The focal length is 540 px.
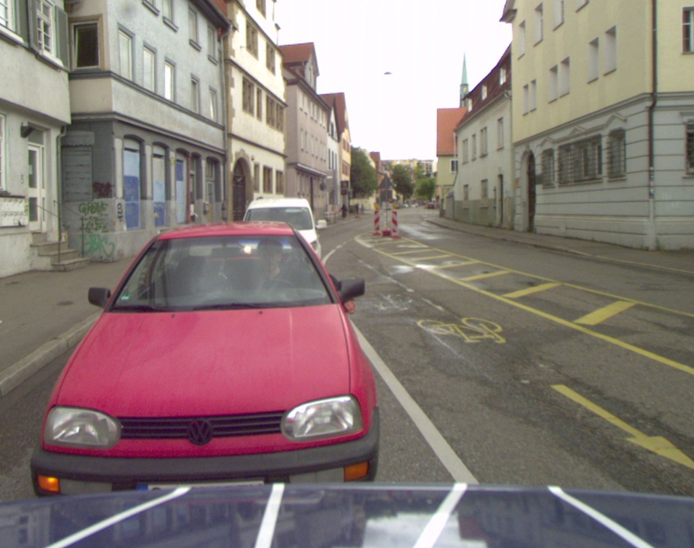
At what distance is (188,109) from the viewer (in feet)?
60.9

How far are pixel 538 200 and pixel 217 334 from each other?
24.5 metres

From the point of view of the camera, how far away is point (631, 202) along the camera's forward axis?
17603 mm

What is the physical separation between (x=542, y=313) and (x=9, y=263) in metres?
9.98

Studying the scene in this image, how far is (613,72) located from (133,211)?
1589cm

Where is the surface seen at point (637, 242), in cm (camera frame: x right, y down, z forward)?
(843, -103, 1727)

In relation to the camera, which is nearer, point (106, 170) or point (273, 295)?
point (273, 295)

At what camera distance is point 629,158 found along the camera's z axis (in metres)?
17.5

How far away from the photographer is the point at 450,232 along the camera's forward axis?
98.3 feet

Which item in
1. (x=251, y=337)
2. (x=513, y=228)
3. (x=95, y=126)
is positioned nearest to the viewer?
(x=251, y=337)

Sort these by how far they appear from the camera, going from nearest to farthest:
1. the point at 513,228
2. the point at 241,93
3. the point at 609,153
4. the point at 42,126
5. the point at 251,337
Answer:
1. the point at 251,337
2. the point at 42,126
3. the point at 609,153
4. the point at 241,93
5. the point at 513,228

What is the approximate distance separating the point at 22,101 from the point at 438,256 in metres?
12.1

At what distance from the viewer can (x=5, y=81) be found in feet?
31.3

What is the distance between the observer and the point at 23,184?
35.6 feet

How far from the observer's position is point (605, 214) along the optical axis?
63.2 feet

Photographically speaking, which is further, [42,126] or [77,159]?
[77,159]

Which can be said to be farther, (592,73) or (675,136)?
(592,73)

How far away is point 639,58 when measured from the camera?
16458 millimetres

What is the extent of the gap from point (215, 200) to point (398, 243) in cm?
799

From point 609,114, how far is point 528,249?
5.11 meters

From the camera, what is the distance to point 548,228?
953 inches

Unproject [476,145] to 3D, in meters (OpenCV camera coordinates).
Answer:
(8.44, -8.83, 37.19)

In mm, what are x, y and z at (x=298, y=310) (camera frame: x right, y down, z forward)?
(-414, 270, 4236)
